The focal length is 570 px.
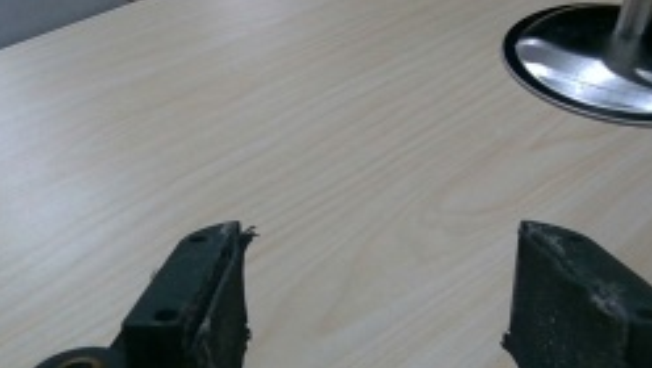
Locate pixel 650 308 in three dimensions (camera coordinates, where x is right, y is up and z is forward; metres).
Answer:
(0.040, -0.015, 0.068)

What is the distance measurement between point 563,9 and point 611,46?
58 mm

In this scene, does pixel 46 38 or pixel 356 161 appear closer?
pixel 356 161

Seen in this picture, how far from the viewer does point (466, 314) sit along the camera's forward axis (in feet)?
0.731

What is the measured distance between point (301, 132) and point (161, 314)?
0.254 meters

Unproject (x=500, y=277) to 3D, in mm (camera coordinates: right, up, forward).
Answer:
(73, -39, 236)

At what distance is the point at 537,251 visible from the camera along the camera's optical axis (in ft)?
0.292

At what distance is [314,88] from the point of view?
0.355m

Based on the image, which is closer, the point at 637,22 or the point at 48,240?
the point at 48,240

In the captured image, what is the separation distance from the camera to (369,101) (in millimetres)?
341

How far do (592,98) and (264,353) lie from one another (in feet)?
0.763

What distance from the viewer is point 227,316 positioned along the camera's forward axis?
85 millimetres

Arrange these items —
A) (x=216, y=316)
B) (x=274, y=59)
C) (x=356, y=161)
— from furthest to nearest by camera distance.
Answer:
(x=274, y=59) > (x=356, y=161) > (x=216, y=316)

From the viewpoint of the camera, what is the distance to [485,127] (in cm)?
31.5

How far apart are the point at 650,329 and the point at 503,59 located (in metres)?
0.321

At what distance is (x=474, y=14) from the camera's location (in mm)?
416

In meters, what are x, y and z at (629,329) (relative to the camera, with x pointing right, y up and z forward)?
(0.036, -0.017, 0.065)

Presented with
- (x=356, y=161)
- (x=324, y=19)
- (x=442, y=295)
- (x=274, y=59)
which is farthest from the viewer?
(x=324, y=19)

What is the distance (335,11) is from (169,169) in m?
0.196

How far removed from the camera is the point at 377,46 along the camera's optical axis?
1.277 ft

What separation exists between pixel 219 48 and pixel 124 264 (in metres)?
0.196

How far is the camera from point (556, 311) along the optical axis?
82 mm
